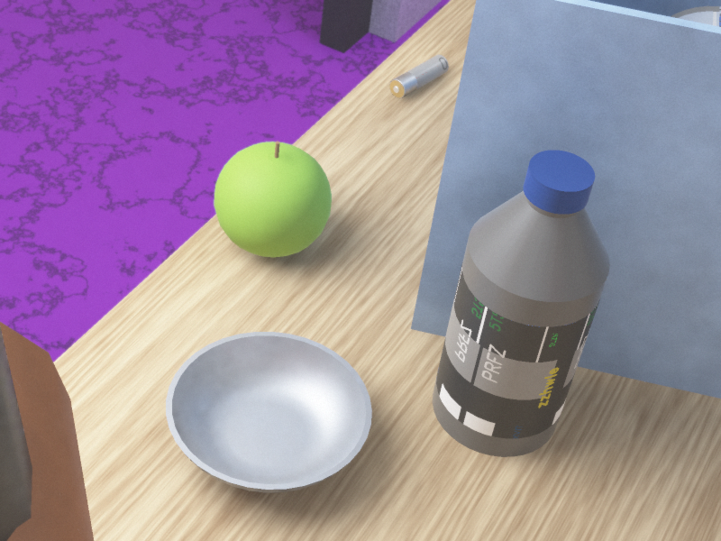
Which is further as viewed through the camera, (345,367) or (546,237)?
(345,367)

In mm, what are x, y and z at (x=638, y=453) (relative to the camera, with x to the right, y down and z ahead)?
(147, 97, 642)

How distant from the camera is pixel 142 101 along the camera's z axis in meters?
2.283

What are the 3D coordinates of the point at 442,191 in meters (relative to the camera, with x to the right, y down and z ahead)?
(0.042, -0.040, 0.623)

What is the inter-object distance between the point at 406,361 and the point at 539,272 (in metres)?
0.142

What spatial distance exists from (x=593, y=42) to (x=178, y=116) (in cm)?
177.6

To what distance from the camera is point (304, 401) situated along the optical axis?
0.637 m

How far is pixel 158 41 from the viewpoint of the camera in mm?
2436

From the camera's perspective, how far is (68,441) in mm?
376

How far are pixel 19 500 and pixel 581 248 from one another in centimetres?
31.3

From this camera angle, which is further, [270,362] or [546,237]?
[270,362]

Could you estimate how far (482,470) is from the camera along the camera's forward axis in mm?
623

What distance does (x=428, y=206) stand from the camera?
774 millimetres

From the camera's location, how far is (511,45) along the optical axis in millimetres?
559

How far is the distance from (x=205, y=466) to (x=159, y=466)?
0.127 feet

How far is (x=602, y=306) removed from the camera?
65.2 centimetres
